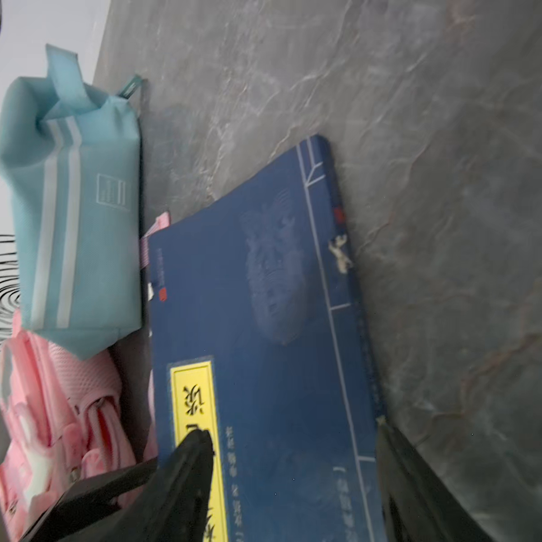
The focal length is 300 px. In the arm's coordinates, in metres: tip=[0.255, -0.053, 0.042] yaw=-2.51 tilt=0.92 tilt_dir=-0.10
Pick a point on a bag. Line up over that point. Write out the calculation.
Bag: pixel (68, 132)
Going straight down, the gripper lands at: (326, 423)
Error right in the picture ≈ -0.227 m
Error up in the picture ≈ 0.170 m
Picture right, in the arm's axes = (cos(yaw), sin(yaw)) = (cos(-2.51), sin(-2.51)) = (-0.807, -0.590)
Picture up, in the arm's axes = (-sin(yaw), cos(yaw)) = (0.590, -0.807)
Move = error right × picture right + error up × picture up = -0.227 × (-0.807, -0.590) + 0.170 × (0.590, -0.807) = (0.283, -0.003) m
Target = tip + move = (0.255, -0.053) + (0.283, -0.003) = (0.538, -0.056) m
Length of the move = √(0.283² + (-0.003)²) = 0.283 m
Already lined up (within 0.02 m)? 0.283 ≥ 0.02, so no
